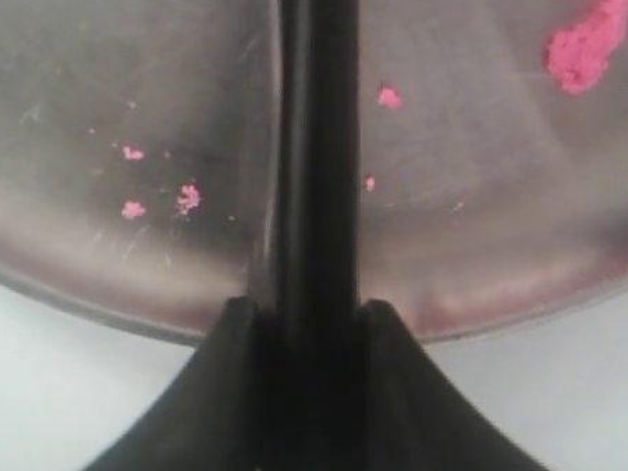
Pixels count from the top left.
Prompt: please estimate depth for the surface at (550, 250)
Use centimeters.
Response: It's roughly 14.7 centimeters from the lens.

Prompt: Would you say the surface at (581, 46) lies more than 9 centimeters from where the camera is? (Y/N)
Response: Y.

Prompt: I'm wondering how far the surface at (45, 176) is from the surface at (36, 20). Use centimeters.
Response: Roughly 3.0 centimeters in a straight line.

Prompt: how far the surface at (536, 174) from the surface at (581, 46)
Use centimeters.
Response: Looks like 2.7 centimeters.

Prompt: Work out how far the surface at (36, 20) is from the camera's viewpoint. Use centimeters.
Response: About 12.8 centimeters from the camera.

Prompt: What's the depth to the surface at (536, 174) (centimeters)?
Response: The surface at (536, 174) sits about 14.4 centimeters away.

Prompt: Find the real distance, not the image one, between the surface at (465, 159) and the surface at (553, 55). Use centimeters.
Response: My estimate is 2.6 centimeters.

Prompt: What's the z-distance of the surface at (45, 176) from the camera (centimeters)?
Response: The depth is 13.6 centimeters.

